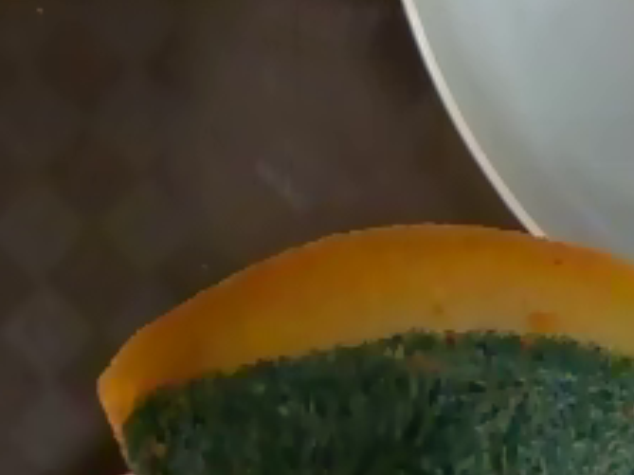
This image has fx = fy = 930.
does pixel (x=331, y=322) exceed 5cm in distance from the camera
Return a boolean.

true

